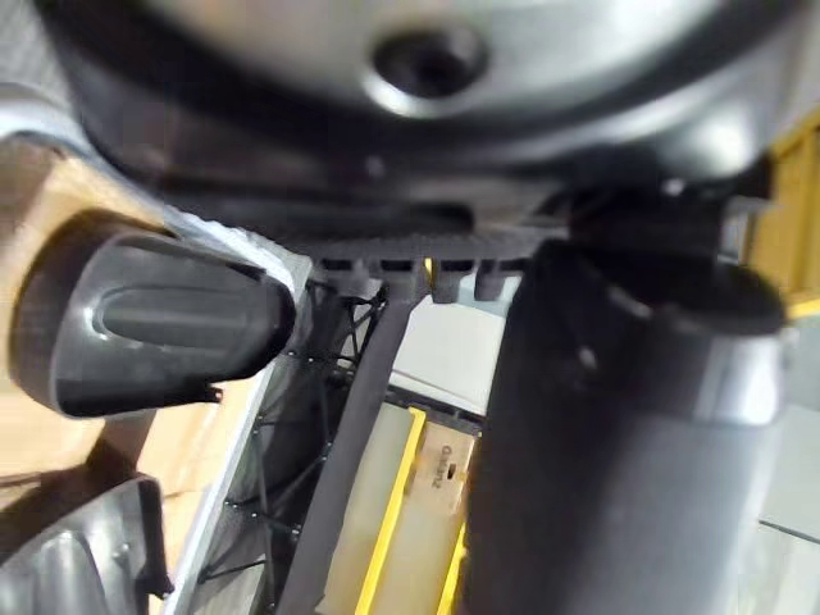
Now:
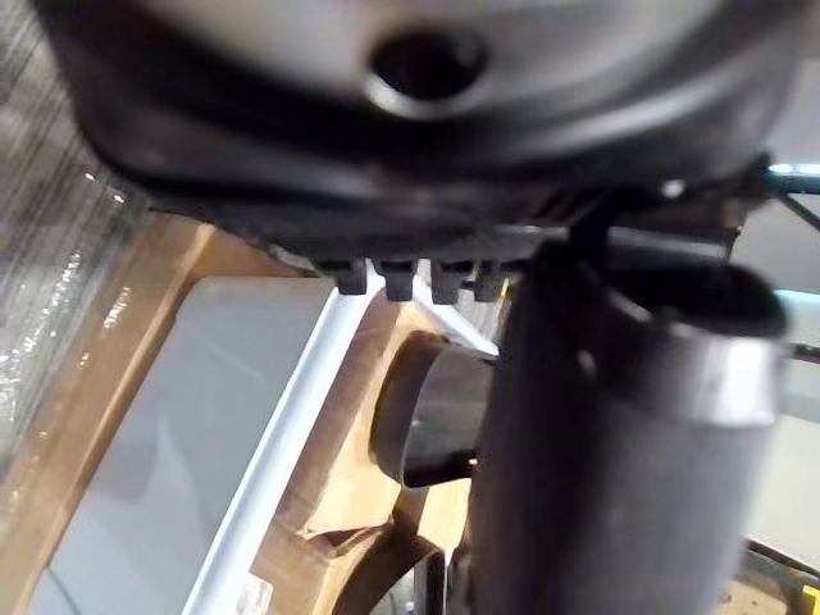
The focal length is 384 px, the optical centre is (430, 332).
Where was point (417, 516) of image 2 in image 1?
[134, 447]
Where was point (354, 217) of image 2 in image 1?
on the gripper
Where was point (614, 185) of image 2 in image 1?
on the gripper
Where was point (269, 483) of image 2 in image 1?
out of view
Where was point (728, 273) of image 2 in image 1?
on the gripper
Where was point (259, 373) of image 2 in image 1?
out of view
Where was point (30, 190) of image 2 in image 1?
out of view
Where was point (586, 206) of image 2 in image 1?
on the gripper
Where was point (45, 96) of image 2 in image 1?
out of view
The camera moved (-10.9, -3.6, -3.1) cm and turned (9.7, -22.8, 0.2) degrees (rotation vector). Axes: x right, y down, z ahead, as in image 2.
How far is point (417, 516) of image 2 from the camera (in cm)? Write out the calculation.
Match in image 1: (134, 447)
Lens distortion: small
Without the rotation = (134, 447) rotated by (-9.7, 22.8, -0.2) degrees = (319, 494)
Parallax in x = 319 − 417 = -98 px
Pixels from centre = 319 − 430 = -111 px
Depth = (focal length × move right − pixels from centre × move ahead) / parallax = (384 × (-10.9) − (-111) × (-3.1)) / (-98) = (-4185.6 − 344.1) / (-98) = -4529.7 / (-98) = 46.2 cm
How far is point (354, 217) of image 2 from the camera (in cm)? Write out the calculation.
Match in image 1: it moves with the camera, so can't triangulate
Depth ≈ 5.5 cm
